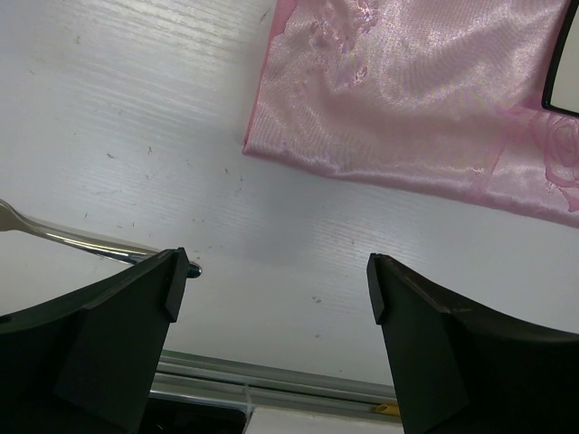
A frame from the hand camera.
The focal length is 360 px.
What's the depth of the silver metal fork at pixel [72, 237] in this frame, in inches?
Approx. 10.0 in
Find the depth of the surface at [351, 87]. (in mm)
Approx. 223 mm
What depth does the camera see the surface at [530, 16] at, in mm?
Approx. 211 mm
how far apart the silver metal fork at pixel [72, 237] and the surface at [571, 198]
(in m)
Approx. 0.366 m
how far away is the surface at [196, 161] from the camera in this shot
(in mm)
Approx. 239 mm
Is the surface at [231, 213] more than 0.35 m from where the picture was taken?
No
